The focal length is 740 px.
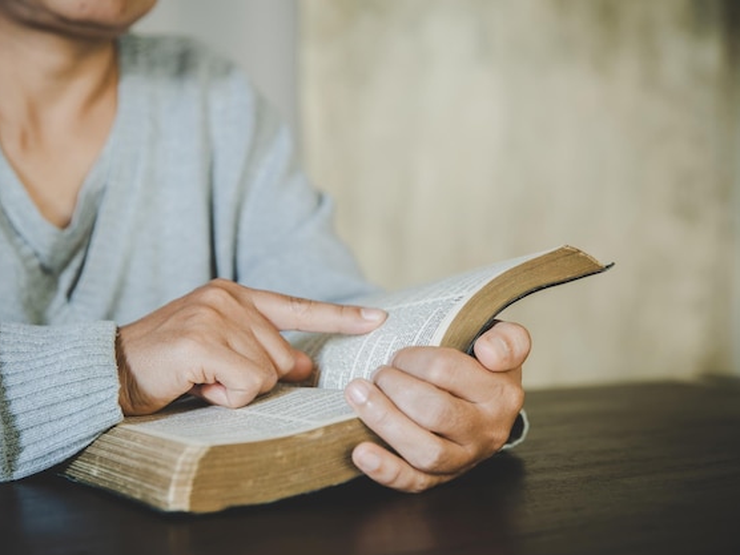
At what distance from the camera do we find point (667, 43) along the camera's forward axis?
2140 mm

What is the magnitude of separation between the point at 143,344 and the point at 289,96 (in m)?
1.20

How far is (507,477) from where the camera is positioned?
0.53 metres

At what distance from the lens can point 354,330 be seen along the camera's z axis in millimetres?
611

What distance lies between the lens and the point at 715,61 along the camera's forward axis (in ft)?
7.20

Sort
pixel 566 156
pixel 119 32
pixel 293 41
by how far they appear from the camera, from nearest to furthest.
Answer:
pixel 119 32, pixel 293 41, pixel 566 156

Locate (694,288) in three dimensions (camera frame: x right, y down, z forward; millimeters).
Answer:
(946, 31, 2187)

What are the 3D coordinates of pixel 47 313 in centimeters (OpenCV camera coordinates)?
(-38, 4, 87)

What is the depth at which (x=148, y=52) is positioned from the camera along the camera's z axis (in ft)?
3.49

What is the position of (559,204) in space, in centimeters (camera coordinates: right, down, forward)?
(52, -20, 203)

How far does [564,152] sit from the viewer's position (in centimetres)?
203

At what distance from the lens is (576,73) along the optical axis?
80.2 inches

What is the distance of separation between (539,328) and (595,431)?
1.33m

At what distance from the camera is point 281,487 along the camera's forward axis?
1.41ft

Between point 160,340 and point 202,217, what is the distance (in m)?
0.48

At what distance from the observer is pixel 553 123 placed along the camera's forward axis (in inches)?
79.3

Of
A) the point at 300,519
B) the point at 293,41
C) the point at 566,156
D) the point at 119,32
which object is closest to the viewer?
the point at 300,519

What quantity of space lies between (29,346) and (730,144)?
217 cm

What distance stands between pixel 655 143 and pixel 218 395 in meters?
1.89

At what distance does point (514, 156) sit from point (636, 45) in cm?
52

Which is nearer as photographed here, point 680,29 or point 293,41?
point 293,41

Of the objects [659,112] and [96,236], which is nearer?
[96,236]

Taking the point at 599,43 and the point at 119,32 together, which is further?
the point at 599,43
